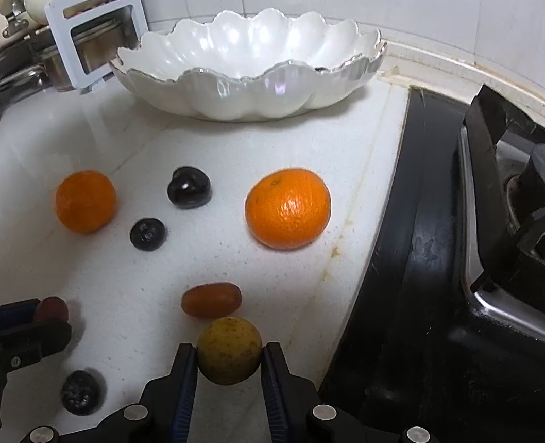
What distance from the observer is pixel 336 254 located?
6.92 inches

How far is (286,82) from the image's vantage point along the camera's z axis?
211 mm

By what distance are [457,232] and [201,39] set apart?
0.38m

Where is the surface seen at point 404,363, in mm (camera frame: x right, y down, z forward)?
(62, 62, 126)

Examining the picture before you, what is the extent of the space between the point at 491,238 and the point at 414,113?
0.20 metres

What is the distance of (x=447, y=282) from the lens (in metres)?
0.16

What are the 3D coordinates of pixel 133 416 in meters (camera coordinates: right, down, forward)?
(-0.035, 0.049, 0.064)

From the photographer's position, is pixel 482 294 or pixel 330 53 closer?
pixel 482 294

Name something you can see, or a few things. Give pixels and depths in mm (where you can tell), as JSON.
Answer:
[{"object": "black gas stove", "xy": [533, 273]}, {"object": "white rack", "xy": [96, 31], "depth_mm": 386}, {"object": "small yellow-brown round fruit", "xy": [230, 350], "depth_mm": 106}]

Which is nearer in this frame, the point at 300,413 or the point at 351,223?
the point at 300,413

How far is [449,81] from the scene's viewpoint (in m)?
0.35

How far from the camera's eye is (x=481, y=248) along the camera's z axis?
13.9 cm

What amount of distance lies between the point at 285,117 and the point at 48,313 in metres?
0.25

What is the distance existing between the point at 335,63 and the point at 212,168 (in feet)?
0.74

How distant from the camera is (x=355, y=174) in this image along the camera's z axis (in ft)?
0.74

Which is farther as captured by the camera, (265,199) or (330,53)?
(330,53)

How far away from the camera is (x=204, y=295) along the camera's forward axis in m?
0.14

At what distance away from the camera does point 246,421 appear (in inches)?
4.53
